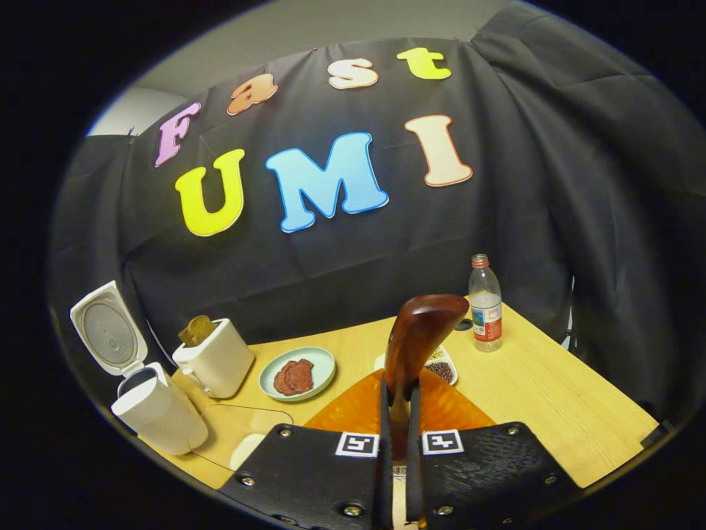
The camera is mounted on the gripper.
What's the depth of the white toaster at (216, 361) in this frame? Answer in cm. Just the number.
=> 47.6
Which has the larger depth value, pixel (475, 433) or the wooden table at (557, 397)?
=> wooden table at (557, 397)
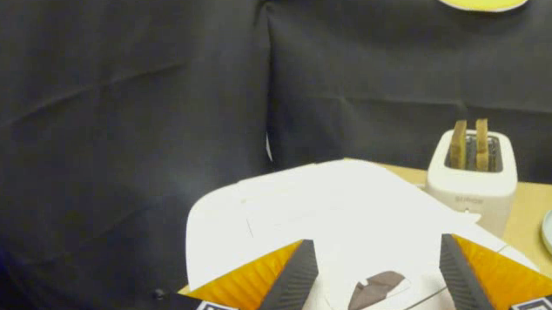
What's the depth of pixel (210, 141) in this frame? Answer in cm. Just the number.
=> 91.4
Which has the larger depth value, the white toaster at (471, 181) or pixel (193, 297)?
=> white toaster at (471, 181)
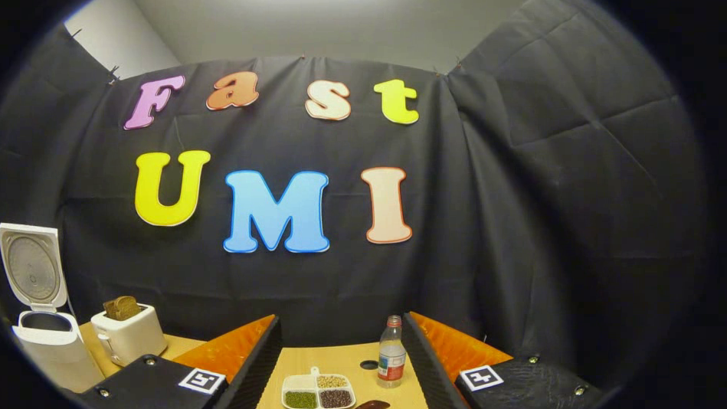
What's the depth of the small bottle at (392, 355) in this frame? Answer in cm. Just the number.
=> 41.5
Which has the larger depth value, pixel (204, 125) or the white divided dish at (316, 391)?
=> pixel (204, 125)
